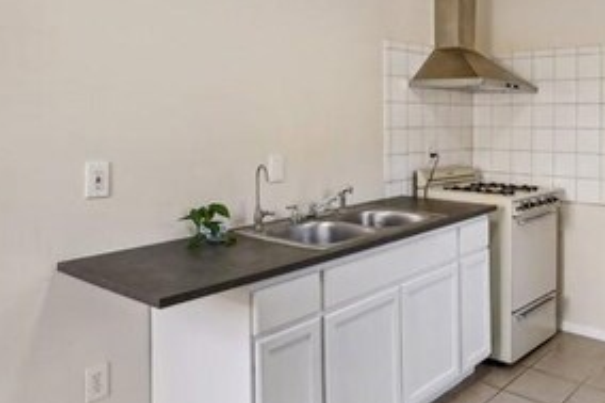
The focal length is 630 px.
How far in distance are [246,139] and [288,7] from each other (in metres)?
0.62

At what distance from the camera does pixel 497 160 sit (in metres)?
3.80

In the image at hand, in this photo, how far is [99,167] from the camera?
2237 millimetres

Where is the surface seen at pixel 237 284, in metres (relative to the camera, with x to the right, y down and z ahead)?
(-0.17, 0.23, 1.92)

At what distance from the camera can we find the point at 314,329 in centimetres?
222

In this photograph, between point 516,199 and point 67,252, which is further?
point 516,199

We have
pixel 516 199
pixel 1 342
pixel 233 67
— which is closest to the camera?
pixel 1 342

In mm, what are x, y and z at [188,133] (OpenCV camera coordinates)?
(-402, -262, 2441)

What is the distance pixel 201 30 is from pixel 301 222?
90 centimetres

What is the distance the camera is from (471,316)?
2.97 metres

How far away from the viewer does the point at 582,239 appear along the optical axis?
3476 mm

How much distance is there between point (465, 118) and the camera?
381 centimetres

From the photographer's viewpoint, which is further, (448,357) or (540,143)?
(540,143)

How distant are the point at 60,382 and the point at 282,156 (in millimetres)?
1129

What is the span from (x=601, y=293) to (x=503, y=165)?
95cm

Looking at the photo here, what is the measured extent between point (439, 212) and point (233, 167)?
100 centimetres

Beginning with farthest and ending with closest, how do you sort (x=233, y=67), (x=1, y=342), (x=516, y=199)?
(x=516, y=199) → (x=233, y=67) → (x=1, y=342)

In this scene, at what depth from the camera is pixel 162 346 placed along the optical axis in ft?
7.90

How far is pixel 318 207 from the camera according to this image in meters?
2.92

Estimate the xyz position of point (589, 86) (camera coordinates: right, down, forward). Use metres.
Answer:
(1.65, -0.66, 3.32)

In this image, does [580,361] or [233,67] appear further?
[580,361]

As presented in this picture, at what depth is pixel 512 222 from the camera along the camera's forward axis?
3.08m

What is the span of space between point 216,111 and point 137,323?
2.65 feet
